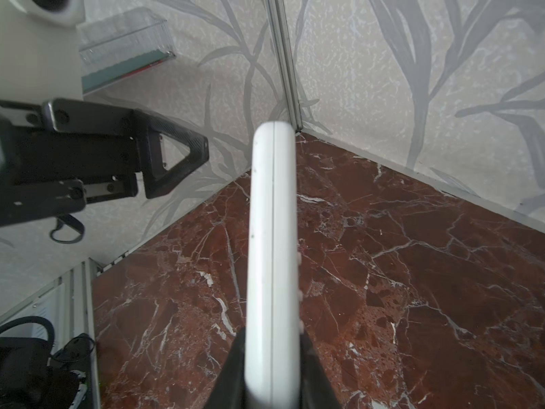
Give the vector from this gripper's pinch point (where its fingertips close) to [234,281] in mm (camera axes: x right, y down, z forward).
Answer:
(-73, 93, 361)

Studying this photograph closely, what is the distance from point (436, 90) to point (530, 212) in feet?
0.851

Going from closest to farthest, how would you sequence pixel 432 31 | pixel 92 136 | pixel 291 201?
1. pixel 291 201
2. pixel 92 136
3. pixel 432 31

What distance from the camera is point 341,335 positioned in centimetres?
35.0

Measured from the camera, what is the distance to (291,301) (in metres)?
0.067

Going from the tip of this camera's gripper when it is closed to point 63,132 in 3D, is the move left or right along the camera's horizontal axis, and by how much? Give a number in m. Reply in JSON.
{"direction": "left", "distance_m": 0.130}

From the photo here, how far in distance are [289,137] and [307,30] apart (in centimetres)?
63.8

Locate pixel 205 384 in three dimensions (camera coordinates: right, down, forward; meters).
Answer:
(-0.104, 0.259, 0.350)

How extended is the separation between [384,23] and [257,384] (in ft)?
1.851

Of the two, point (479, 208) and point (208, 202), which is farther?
point (208, 202)

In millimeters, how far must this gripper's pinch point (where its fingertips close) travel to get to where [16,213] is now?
150

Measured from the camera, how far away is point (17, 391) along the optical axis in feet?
0.933

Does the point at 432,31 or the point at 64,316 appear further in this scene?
the point at 64,316

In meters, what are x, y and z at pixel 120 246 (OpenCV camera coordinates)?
(-0.435, 0.114, 0.648)

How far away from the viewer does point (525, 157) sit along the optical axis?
38.2cm

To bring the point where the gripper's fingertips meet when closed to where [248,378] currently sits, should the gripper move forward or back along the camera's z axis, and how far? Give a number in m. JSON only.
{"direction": "back", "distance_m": 0.031}

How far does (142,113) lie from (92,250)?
0.606 meters

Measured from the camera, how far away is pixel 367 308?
36.5cm

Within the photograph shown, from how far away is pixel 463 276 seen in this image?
364 mm

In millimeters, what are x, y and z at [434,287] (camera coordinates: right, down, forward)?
(252, 122, 364)

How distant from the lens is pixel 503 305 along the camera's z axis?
328 mm

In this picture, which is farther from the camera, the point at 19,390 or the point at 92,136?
the point at 19,390

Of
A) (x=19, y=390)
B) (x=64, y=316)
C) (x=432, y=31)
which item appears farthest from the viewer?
(x=64, y=316)

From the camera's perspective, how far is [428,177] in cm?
52.6

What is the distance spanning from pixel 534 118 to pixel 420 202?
19.0 cm

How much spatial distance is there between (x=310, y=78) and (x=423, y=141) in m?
0.339

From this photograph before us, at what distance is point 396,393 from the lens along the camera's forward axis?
0.294 metres
